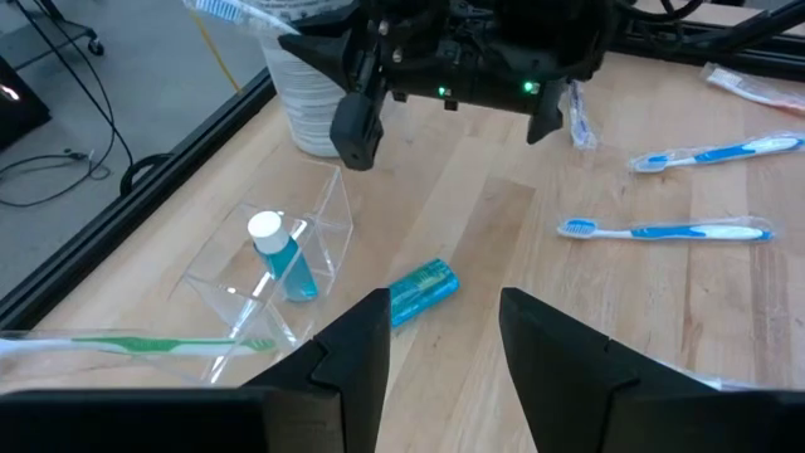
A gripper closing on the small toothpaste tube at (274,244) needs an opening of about 25 mm.
